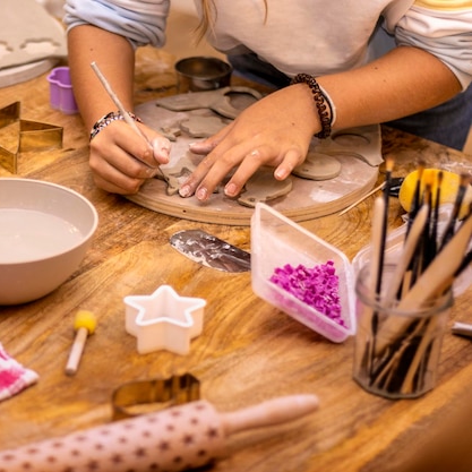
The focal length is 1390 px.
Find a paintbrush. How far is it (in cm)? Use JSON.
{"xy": [125, 112], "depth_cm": 124.6}
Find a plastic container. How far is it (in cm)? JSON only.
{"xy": [295, 251], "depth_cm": 117.3}
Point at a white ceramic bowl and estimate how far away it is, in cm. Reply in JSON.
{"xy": [3, 237], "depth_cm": 114.4}
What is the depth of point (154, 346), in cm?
107.3
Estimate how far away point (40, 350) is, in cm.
106.6
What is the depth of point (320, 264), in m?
1.162
